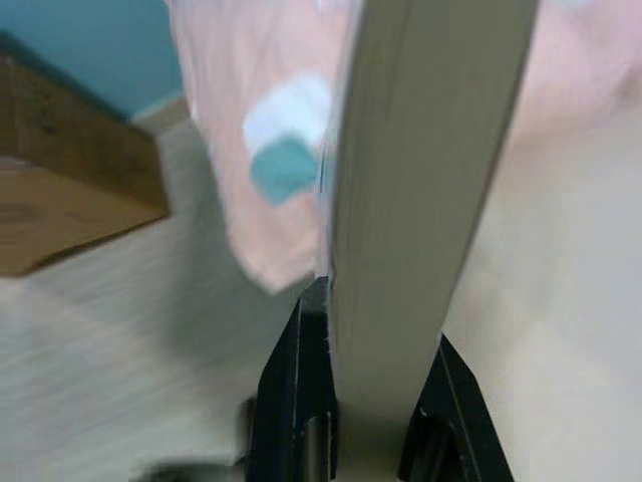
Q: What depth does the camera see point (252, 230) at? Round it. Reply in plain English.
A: Maybe 12 inches.
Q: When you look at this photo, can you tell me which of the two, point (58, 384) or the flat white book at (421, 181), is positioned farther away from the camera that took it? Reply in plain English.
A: It's point (58, 384).
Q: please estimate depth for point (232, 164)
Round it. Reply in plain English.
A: Point (232, 164) sits about 11 inches away.
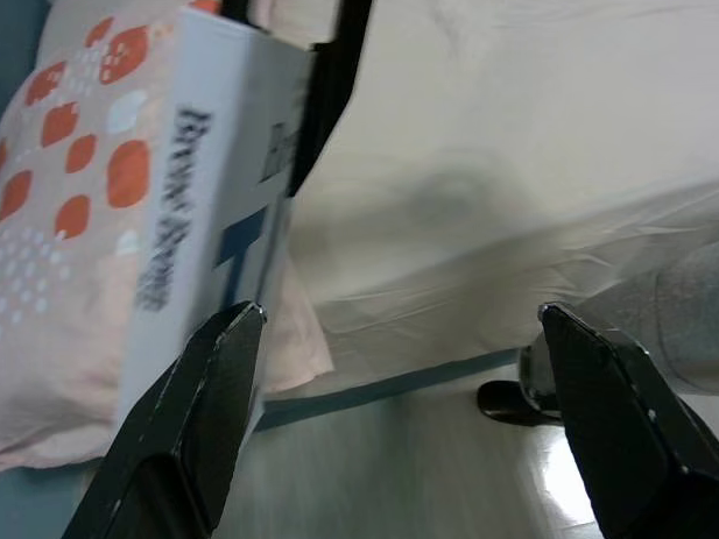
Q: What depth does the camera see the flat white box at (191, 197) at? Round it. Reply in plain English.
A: Maybe 4 inches.
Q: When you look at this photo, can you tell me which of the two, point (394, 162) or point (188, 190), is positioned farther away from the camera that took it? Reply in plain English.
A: It's point (394, 162).
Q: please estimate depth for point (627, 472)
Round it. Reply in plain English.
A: Point (627, 472) sits about 3 inches away.
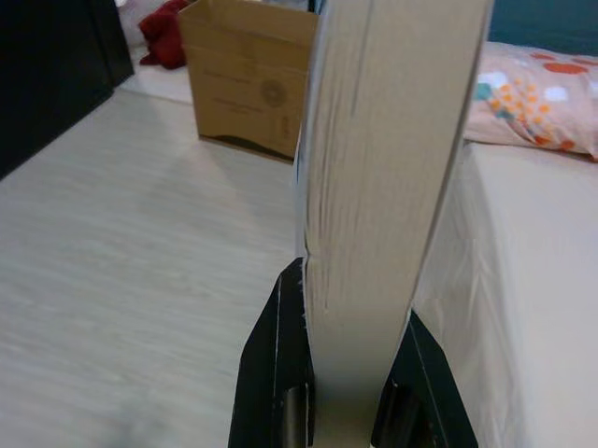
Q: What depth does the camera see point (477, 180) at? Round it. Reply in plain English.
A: Maybe 26 inches.
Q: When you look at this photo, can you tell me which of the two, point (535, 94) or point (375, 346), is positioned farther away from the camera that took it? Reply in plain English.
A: It's point (535, 94).
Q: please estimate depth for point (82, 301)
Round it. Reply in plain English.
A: Point (82, 301) sits about 34 inches away.
